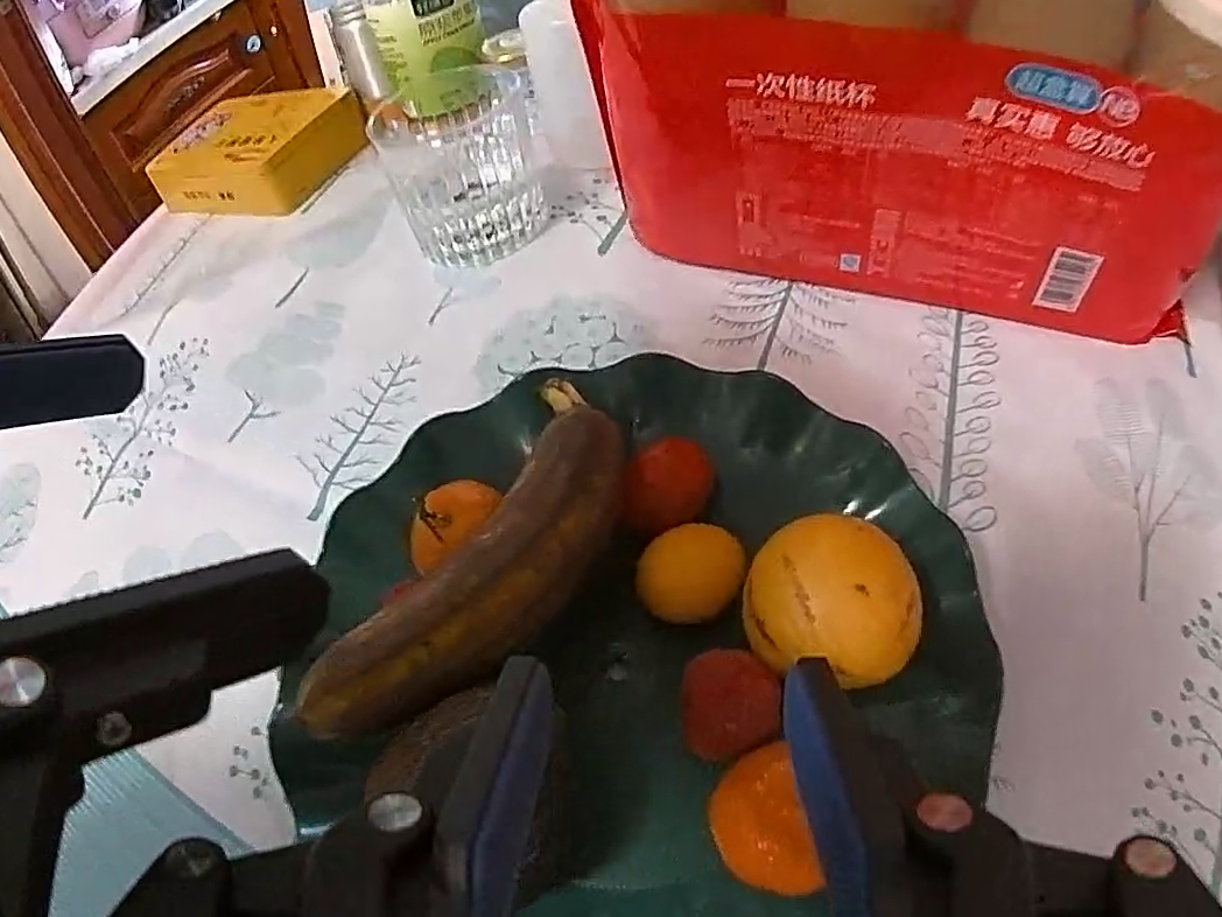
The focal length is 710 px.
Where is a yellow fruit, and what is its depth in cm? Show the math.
Pixel: (828, 590)
Edges: (746, 579), (921, 618)
Apparent size = √((921 − 746)² + (618 − 579)²) = 179 px
True size ≈ 5.3 cm
Distance from the camera = focal length × true size / apparent size = 710 × 5.3 / 179 = 21.0 cm
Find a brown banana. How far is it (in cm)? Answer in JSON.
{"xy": [478, 606], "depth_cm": 19.4}
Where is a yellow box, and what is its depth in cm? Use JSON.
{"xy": [258, 153], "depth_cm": 39.1}
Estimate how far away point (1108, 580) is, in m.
0.238
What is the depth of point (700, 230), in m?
0.318
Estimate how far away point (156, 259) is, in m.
0.424
